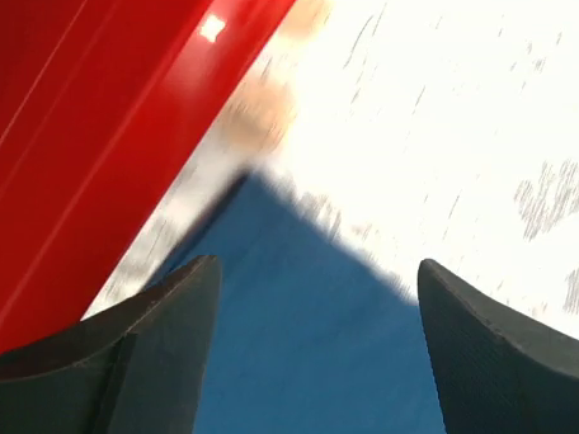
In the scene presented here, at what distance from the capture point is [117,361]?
82 millimetres

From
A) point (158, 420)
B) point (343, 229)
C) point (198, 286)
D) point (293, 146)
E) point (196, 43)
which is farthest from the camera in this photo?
point (343, 229)

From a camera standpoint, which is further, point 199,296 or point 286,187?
point 286,187

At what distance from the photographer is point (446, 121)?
20.3cm

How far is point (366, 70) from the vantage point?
0.179 meters

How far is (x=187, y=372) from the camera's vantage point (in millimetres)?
121

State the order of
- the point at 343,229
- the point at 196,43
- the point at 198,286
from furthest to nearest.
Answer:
1. the point at 343,229
2. the point at 198,286
3. the point at 196,43

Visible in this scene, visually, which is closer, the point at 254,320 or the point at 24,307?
the point at 24,307

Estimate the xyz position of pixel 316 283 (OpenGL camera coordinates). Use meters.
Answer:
(0.012, -0.029, -0.217)

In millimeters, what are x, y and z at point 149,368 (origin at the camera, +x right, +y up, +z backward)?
(-26, -28, -95)

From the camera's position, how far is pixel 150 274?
18.6 centimetres

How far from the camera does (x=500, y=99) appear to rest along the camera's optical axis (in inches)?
8.21

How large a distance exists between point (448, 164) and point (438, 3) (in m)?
0.068

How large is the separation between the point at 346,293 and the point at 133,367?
0.488ft

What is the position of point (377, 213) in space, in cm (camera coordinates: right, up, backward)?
(3.8, 0.1, -21.3)

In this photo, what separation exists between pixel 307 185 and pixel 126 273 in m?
0.074

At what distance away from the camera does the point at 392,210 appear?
0.215 meters

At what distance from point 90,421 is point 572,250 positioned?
28.3 centimetres

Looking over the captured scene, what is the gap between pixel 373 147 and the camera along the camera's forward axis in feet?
0.643

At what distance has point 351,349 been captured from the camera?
245 mm

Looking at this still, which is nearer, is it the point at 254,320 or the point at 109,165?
the point at 109,165

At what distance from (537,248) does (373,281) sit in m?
0.105

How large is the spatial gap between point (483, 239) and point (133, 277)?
0.545ft
